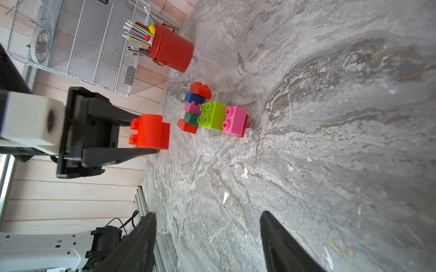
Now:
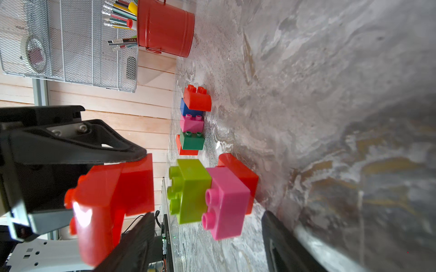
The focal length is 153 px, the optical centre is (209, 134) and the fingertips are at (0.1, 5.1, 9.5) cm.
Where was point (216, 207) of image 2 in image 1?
[231, 117]
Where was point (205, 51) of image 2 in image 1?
[205, 64]
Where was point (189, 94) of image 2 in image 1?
[198, 85]
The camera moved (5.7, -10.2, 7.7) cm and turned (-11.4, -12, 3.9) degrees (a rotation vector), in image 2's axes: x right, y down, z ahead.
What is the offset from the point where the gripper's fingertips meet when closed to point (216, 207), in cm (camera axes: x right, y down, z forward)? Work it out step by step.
Match in image 1: (231, 117)
Lens distortion: small
Without the rotation = (231, 117) rotated by (11.4, 12, -3.9) degrees = (265, 80)
Parallax in y = 80 - 207 = -127 px
Pixels from centre = 80 - 134 = -54 px
Depth = (focal length * move down - pixels from centre * move ahead) / parallax = (153 * (-10.2) - (-54) * 7.7) / (-127) = (-1560.6 - (-415.8)) / (-127) = -1144.8 / (-127) = 9.0 cm
Right of the camera ≈ 0.4 cm
Down from the camera ≈ 4.0 cm
From the fingertips = (right, down, depth) - fingertips = (0.4, 4.0, 9.0) - (0.1, 5.1, 9.5) = (0.3, -1.1, -0.5) cm
If I closed now, would that point be between the fingertips? maybe
